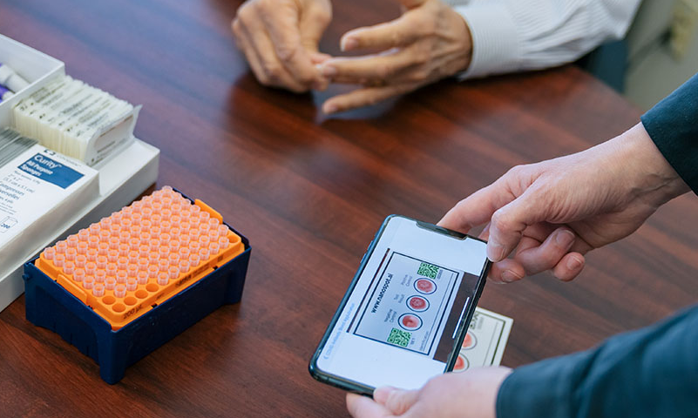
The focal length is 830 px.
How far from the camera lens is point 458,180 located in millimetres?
948

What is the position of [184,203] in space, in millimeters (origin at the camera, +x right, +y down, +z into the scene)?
(-143, -5, 742)

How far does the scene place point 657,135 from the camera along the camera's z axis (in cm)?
77

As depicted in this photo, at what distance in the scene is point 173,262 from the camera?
2.24 feet

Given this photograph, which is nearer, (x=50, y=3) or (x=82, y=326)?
(x=82, y=326)

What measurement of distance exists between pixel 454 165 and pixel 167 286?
1.37 ft

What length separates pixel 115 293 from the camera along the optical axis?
2.13 ft

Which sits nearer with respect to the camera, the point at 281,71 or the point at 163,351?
the point at 163,351

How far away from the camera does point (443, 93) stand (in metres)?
1.12

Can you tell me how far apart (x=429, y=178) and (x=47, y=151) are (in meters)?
0.40

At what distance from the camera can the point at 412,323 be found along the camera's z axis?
694mm

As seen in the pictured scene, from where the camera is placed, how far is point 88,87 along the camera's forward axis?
2.73ft

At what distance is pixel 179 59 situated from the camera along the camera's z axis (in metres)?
1.06

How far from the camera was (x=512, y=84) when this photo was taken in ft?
3.79

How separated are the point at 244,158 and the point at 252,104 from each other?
117 millimetres

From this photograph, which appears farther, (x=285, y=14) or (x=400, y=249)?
(x=285, y=14)

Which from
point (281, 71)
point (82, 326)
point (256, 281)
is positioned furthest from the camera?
point (281, 71)

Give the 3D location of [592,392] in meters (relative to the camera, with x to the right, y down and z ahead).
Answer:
(0.14, 0.10, 0.46)

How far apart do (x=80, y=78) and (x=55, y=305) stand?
1.29ft

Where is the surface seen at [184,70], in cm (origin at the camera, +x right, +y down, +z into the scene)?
(-20, -17, 104)

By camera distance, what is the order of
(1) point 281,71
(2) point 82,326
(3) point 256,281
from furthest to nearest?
(1) point 281,71
(3) point 256,281
(2) point 82,326

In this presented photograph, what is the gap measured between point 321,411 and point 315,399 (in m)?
0.01

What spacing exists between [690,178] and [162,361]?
507 millimetres
